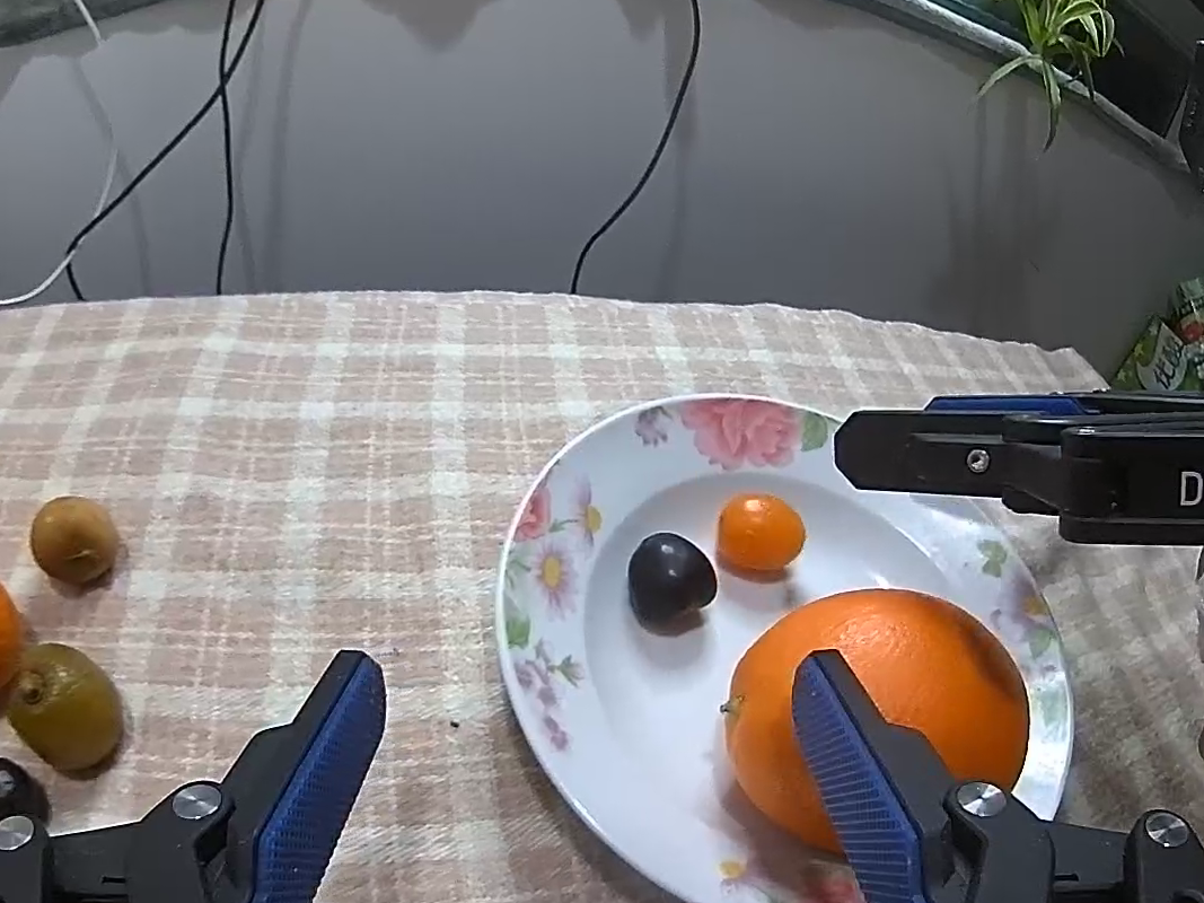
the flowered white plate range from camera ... 17 cm
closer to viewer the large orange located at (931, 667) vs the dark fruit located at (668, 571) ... the large orange
